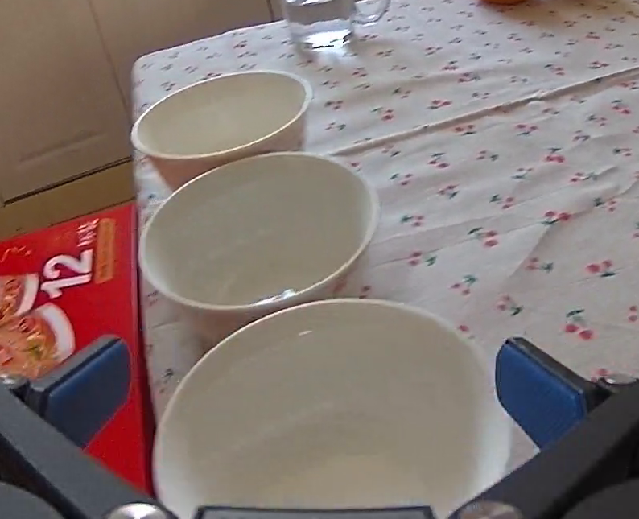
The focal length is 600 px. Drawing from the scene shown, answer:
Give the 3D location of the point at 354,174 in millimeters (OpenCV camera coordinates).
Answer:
(17, -41, 284)

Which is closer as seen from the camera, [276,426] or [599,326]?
[276,426]

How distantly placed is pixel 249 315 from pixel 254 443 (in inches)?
1.96

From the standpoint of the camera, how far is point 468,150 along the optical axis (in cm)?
38.0

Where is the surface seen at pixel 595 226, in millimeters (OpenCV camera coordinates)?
(152, -16, 306)

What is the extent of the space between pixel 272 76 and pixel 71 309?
20.2 centimetres

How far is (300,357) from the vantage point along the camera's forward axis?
21.9cm

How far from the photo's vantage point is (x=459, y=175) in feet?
1.188

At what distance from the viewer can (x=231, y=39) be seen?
0.595 m

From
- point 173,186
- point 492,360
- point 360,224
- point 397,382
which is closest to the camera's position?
point 397,382

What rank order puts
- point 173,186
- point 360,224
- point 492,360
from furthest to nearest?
point 173,186, point 360,224, point 492,360

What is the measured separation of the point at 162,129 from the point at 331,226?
0.470ft

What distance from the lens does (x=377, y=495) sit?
0.218 metres

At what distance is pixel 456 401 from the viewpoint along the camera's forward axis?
0.199 meters

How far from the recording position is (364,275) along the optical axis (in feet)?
1.011

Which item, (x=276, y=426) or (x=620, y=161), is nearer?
(x=276, y=426)

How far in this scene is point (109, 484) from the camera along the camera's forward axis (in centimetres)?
6.9

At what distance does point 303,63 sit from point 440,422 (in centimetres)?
40.2

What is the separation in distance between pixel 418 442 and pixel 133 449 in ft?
0.469

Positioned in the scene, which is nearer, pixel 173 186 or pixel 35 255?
pixel 173 186

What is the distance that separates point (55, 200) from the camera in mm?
1364

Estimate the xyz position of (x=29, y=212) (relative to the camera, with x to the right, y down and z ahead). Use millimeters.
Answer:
(-718, -104, 1360)

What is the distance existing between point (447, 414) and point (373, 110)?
28.6 cm
